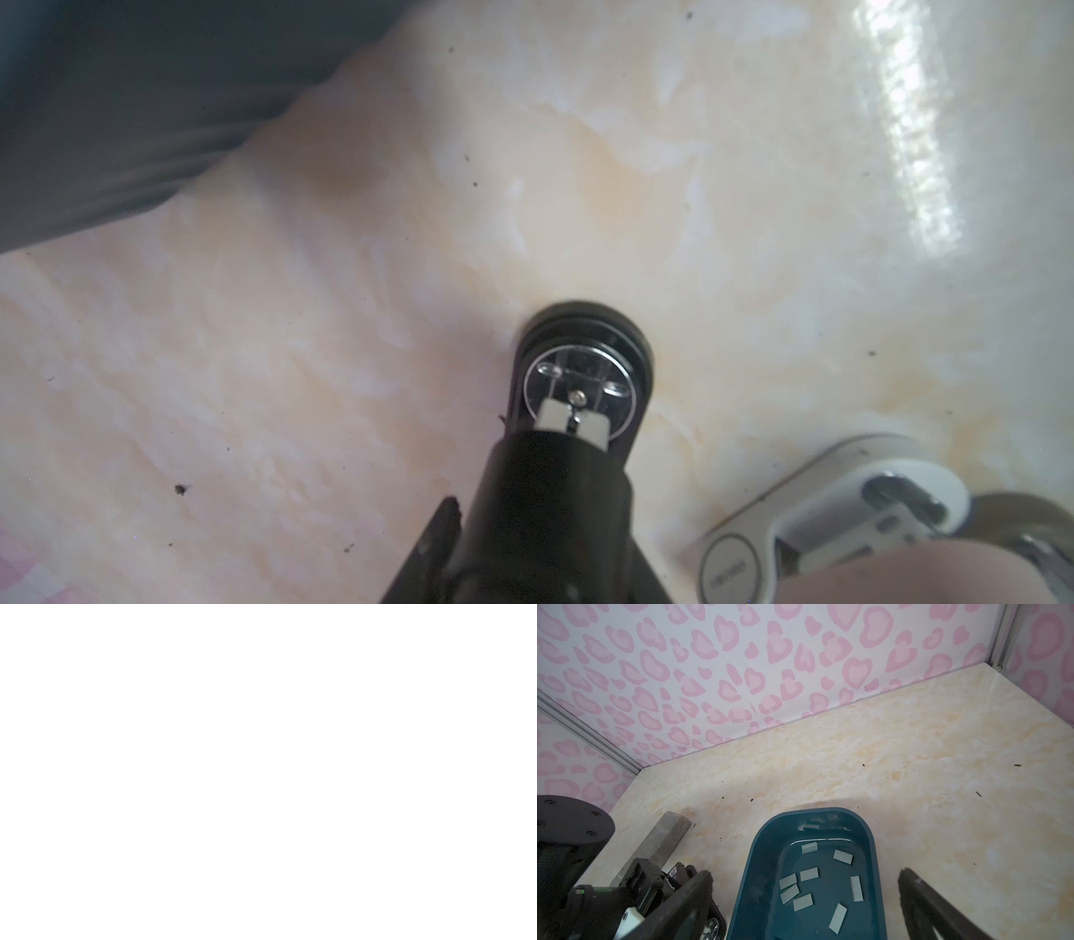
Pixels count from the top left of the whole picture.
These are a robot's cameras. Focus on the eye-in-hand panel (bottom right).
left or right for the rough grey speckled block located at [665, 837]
Going by the photo, left.
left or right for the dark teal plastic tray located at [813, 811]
Going by the photo, right.
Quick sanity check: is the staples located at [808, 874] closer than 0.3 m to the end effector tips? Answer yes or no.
yes
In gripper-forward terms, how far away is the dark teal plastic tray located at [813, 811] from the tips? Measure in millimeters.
Something like 147 mm.
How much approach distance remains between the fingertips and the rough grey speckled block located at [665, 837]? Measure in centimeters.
It's 23 cm.
